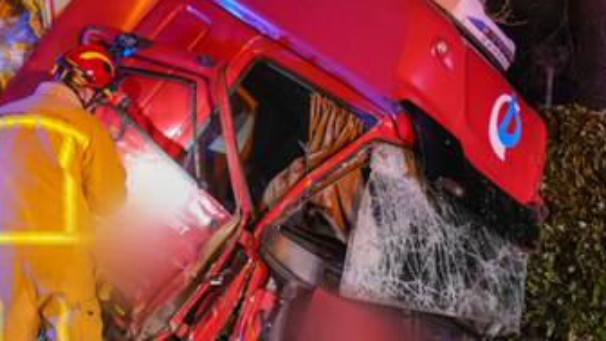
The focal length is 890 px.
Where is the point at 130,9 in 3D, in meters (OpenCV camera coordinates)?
(-0.85, -0.80, 4.67)

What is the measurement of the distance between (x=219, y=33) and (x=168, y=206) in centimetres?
92

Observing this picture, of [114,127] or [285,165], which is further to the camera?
[285,165]

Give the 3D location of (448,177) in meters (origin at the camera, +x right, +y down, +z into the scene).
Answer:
(0.81, 0.04, 4.96)

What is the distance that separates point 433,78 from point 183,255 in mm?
1439

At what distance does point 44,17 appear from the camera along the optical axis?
5060 millimetres

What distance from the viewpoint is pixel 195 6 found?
4.62 meters

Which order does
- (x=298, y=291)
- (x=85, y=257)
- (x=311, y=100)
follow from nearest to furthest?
(x=85, y=257), (x=298, y=291), (x=311, y=100)

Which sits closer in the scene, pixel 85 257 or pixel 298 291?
pixel 85 257

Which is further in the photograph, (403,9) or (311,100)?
(311,100)

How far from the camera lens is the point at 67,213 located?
3.73m

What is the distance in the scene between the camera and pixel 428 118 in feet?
14.7

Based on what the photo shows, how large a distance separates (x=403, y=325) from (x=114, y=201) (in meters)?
1.63

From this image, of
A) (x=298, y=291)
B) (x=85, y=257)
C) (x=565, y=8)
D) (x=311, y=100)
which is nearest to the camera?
(x=85, y=257)

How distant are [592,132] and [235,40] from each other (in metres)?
2.25

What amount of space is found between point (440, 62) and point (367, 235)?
937 millimetres

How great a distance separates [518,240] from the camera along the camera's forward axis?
549 cm

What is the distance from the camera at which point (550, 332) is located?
5415 millimetres

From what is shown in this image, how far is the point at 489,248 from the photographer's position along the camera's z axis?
4870 millimetres

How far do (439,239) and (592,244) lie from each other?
123 cm

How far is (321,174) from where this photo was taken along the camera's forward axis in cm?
441

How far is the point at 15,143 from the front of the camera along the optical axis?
12.1 feet

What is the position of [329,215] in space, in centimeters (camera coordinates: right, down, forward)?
(15, 25, 500)
